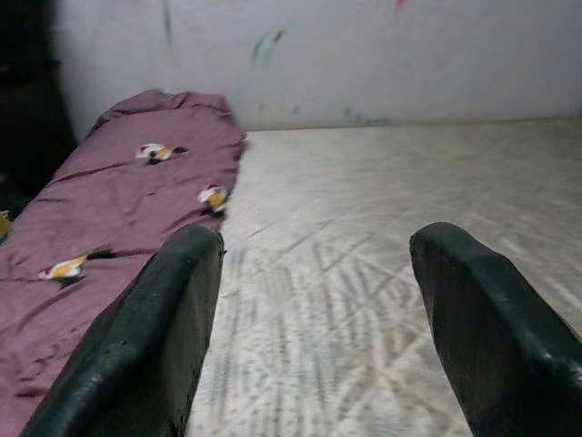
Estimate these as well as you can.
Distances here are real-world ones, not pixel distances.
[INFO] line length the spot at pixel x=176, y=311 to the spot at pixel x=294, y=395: 43.8 centimeters
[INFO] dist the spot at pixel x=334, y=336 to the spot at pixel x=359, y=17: 98.2 centimeters
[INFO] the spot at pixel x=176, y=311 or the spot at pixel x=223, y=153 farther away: the spot at pixel x=223, y=153
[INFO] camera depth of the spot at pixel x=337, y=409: 43.6 centimeters
